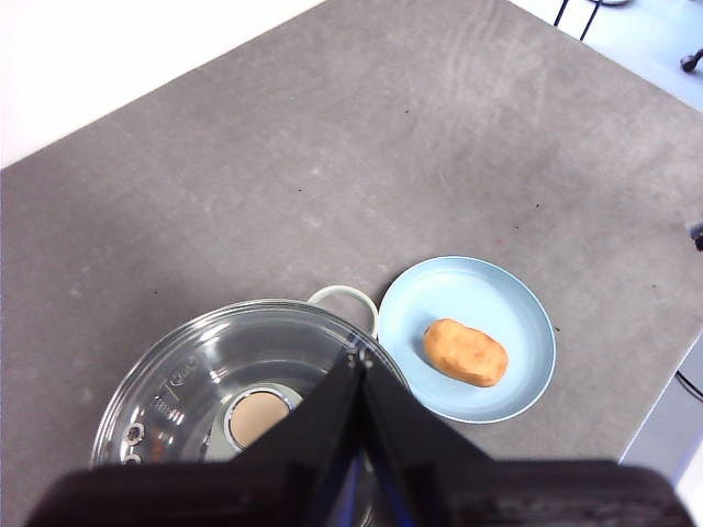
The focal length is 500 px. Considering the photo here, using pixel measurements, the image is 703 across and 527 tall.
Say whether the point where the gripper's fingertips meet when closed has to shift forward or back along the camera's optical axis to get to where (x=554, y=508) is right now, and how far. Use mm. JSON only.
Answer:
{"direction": "back", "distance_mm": 81}

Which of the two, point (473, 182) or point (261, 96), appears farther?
point (261, 96)

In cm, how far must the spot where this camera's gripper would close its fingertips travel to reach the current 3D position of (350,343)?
31.3

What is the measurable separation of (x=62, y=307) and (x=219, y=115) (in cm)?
34.6

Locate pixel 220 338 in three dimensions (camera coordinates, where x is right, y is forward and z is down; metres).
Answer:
(-0.124, 0.443, 0.066)

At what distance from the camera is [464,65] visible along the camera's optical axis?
843 millimetres

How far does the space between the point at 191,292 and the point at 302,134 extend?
0.955 feet

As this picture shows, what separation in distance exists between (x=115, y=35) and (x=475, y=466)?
0.764 m

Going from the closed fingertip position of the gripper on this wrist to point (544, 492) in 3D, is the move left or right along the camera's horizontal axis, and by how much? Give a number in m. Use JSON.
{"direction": "right", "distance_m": 0.019}

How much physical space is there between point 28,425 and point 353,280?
0.375m

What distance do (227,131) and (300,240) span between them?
8.59 inches

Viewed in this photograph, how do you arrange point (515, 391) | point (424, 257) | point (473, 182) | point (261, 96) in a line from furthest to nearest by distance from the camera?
1. point (261, 96)
2. point (473, 182)
3. point (424, 257)
4. point (515, 391)

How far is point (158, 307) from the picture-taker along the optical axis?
58.1 cm

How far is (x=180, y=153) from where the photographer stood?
2.303ft

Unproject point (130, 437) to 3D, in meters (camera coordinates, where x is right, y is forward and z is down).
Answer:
(-0.175, 0.383, 0.133)

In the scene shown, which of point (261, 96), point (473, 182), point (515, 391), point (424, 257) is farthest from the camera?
point (261, 96)

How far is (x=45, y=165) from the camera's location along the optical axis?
67.5cm

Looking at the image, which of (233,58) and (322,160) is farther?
(233,58)

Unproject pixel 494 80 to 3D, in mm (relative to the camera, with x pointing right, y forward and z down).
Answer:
(223, 827, -303)

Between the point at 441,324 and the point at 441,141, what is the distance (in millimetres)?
331

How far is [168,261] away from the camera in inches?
24.14

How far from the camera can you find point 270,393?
35.1 centimetres

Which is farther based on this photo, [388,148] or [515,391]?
[388,148]

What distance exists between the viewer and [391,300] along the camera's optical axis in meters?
0.595

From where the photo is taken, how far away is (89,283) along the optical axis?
23.26 inches

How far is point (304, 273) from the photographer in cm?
62.0

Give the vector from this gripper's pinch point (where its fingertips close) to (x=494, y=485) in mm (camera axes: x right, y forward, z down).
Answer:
(14, -79, -3)
